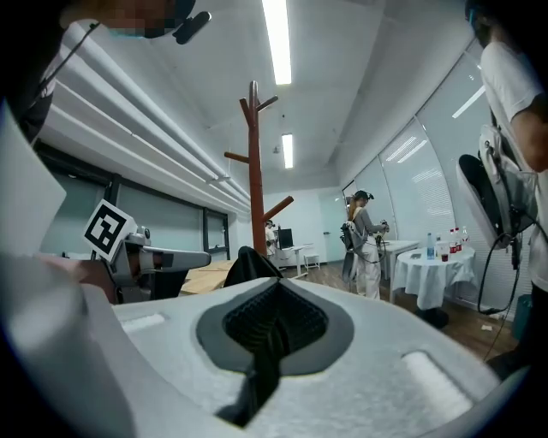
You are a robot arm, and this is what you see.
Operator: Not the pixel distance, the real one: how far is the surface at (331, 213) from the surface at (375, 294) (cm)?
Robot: Just about 322.4 cm.
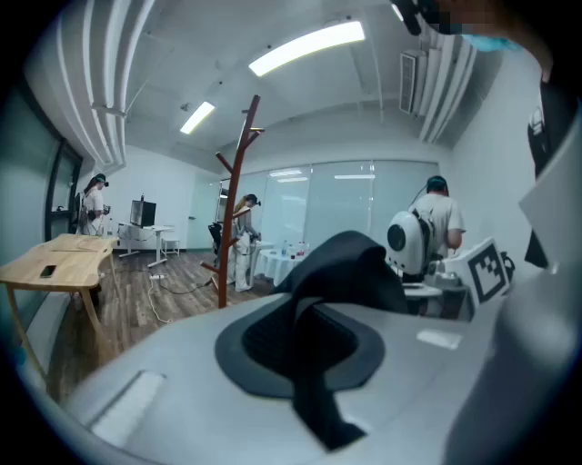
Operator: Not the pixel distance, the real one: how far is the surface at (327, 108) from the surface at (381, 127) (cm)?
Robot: Just about 125.1 cm.
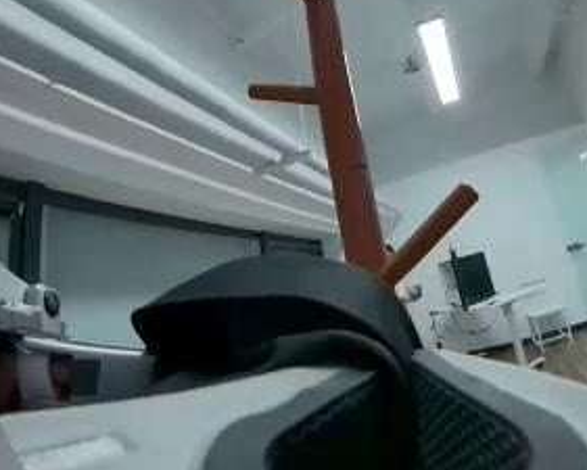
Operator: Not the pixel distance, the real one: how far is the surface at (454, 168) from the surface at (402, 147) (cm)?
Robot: Just about 88.1 cm.
